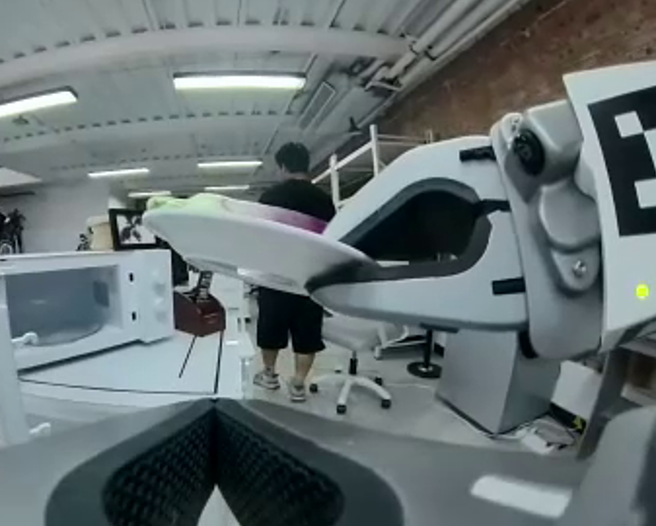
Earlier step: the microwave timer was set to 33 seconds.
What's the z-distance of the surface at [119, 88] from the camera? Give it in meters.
approximately 2.22 m
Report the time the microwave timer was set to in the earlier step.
The microwave timer was set to 33 seconds.
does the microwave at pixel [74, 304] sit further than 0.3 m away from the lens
yep
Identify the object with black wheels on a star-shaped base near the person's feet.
It is a white swivel office chair.
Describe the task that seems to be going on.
The robot seems to be moving a dish of food, likely into or out of the open microwave.
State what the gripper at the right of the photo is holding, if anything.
It is holding a white plate or shallow dish with something pale green and purple on it.
